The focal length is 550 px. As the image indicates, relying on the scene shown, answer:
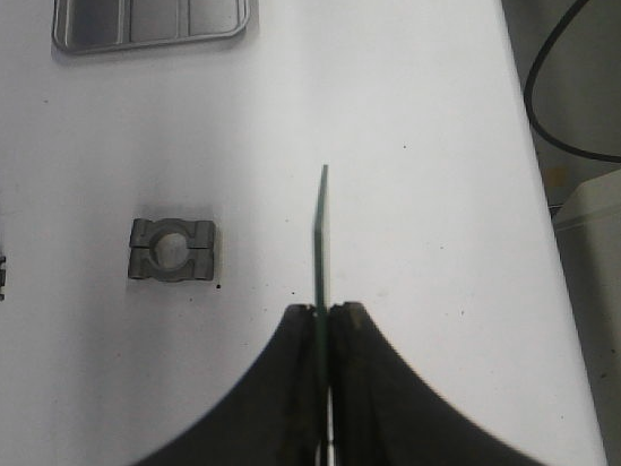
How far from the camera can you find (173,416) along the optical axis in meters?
0.335

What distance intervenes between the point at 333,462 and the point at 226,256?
271mm

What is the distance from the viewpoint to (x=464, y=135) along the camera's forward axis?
1.192 feet

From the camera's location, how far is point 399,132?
1.209 ft

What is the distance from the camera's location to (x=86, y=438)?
1.104ft

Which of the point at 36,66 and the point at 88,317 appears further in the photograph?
the point at 36,66

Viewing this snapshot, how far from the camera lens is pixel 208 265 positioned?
1.134 feet

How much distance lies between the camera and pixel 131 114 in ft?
1.285

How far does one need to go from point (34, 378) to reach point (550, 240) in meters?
0.327

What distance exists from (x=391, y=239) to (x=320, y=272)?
8.2 centimetres

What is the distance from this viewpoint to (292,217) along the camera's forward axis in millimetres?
360

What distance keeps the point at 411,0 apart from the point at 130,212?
24.7 centimetres

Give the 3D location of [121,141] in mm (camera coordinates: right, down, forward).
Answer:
(-131, -63, 387)

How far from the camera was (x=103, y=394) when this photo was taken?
342mm

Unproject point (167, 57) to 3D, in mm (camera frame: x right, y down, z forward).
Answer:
(-103, -127, 401)

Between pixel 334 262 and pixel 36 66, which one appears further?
pixel 36 66

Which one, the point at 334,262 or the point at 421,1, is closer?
the point at 334,262
